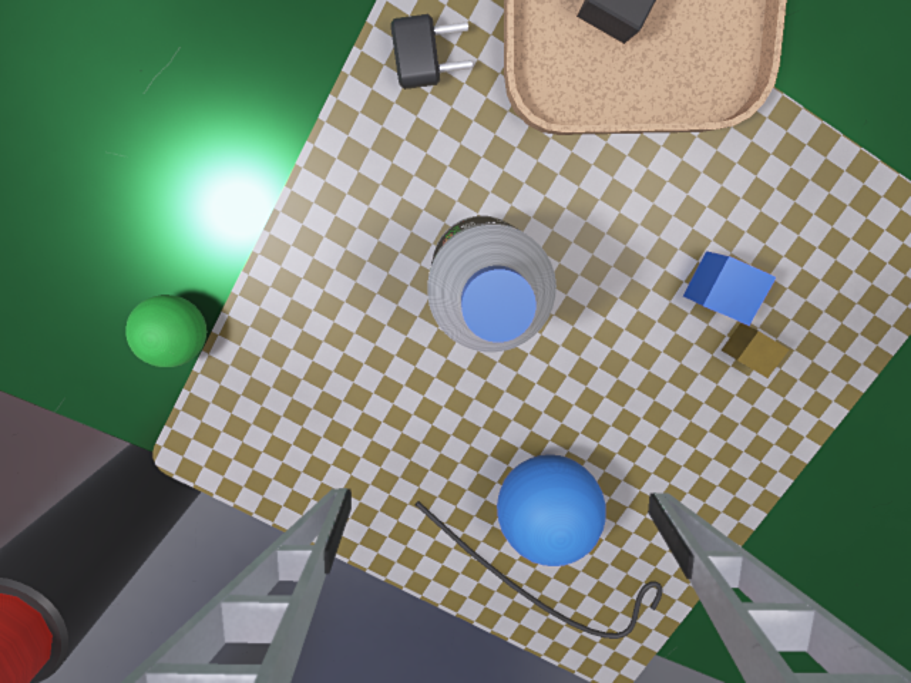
- sideways and vertical correction to aim the gripper at the charger?
- 2.9 cm left; 14.0 cm up
- How much further along its pointing direction must the tool tip go to reach the level of the charger?
- 22.4 cm
- Check whether the bottle sits less than 29 cm away from the jaw tips.
- Yes
